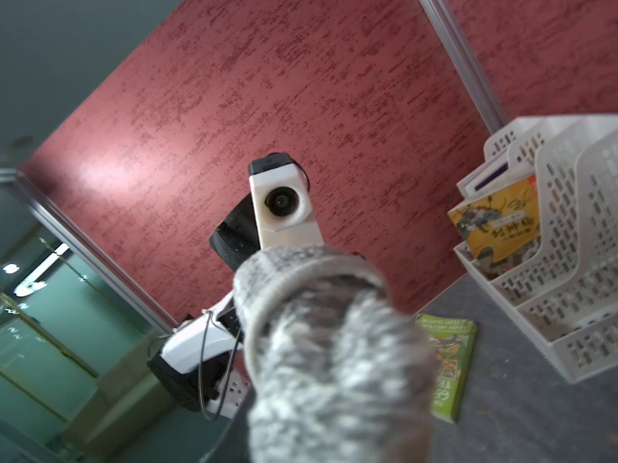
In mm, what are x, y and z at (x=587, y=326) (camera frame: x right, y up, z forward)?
(405, -128, 382)

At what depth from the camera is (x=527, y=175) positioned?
0.477m

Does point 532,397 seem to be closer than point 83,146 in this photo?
Yes

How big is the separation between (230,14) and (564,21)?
2.126ft

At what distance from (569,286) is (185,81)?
874 mm

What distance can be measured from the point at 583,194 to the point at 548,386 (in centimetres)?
29.6

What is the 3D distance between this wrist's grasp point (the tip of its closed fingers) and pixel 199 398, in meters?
0.414

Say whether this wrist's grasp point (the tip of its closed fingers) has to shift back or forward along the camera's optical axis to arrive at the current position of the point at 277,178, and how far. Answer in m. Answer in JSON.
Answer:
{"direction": "forward", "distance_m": 0.057}

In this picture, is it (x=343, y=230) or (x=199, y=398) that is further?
(x=343, y=230)

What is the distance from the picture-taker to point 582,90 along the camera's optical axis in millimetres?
484

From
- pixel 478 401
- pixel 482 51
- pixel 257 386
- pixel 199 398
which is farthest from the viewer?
pixel 482 51

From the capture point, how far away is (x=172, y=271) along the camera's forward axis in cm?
72.0

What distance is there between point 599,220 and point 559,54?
0.981 ft

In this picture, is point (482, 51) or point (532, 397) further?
point (482, 51)

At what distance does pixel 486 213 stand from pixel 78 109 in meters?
0.947

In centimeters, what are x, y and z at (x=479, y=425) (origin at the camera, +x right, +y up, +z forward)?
(29.7, -31.6, 46.1)

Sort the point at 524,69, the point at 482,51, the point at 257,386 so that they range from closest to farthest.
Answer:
the point at 257,386 < the point at 524,69 < the point at 482,51

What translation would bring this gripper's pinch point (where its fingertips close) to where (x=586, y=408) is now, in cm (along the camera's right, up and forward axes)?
(41.0, -19.5, 29.5)

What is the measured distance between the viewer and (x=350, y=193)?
70.6 cm

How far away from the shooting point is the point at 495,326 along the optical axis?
0.566m

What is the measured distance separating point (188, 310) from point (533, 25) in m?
0.993

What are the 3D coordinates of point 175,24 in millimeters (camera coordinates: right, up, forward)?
(-306, 443, 584)

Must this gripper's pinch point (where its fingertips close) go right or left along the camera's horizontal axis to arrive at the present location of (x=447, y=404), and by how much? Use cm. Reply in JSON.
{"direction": "right", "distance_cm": 26.0}

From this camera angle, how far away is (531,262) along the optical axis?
521 mm

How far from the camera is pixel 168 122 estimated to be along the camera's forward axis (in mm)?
631

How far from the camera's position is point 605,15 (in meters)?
0.391

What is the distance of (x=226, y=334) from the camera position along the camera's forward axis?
1.059ft
